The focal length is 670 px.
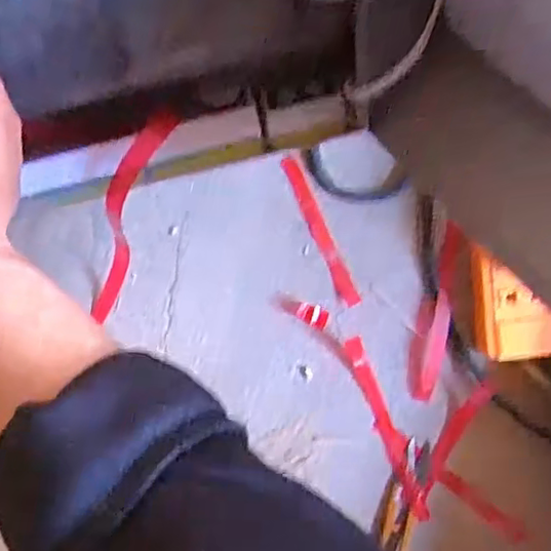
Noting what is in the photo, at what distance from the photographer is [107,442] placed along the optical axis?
0.18 metres

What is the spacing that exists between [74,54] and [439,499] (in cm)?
38.3

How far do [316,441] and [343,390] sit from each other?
0.138ft

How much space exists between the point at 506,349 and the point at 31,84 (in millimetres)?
356

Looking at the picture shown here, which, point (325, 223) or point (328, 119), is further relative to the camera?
point (325, 223)

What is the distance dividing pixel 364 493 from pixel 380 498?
0.039 feet

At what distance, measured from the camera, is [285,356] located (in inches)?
18.89

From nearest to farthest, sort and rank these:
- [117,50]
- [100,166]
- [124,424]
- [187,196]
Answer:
[124,424] → [117,50] → [100,166] → [187,196]

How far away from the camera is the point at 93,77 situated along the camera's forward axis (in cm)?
30.2

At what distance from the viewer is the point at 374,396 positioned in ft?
1.57

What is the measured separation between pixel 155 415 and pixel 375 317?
313 mm

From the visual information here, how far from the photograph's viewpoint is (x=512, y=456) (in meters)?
0.48

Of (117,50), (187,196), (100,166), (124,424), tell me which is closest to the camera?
(124,424)

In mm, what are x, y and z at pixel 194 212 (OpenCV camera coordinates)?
(-57, -44, 473)

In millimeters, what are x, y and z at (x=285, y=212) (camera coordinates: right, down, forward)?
(7, -44, 475)

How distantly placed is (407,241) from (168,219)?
0.549ft

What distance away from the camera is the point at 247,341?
18.91 inches

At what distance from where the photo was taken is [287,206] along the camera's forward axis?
47.5 centimetres

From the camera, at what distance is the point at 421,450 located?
0.49 metres

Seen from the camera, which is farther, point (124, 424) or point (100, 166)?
point (100, 166)

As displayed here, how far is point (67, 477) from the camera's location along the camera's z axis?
0.598ft

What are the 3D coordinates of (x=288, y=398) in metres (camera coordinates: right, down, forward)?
(0.010, 0.088, 0.479)

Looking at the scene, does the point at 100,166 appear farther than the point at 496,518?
No
